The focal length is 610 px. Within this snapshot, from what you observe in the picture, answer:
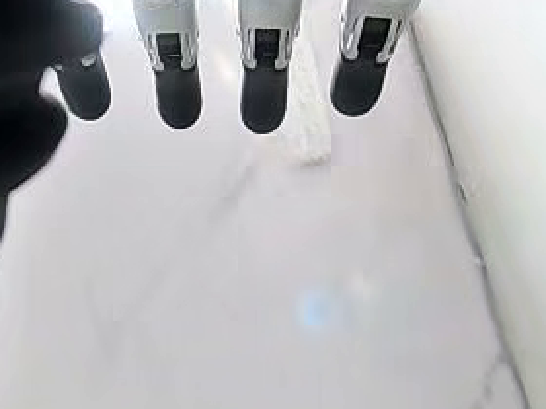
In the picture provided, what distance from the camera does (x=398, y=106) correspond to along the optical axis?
727 mm

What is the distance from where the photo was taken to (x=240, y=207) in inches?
28.78

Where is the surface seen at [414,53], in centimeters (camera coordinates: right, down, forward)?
(16.1, -17.5, 73.1)

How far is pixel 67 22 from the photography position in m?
0.065

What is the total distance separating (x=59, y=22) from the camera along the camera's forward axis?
0.208 feet

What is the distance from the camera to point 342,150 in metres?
0.729

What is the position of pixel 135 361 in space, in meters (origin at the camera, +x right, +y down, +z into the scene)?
(-0.164, 0.187, 0.721)

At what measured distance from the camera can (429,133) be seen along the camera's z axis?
72.6 cm

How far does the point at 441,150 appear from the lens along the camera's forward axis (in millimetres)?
725

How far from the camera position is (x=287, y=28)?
16.6 cm

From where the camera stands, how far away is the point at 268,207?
2.397ft
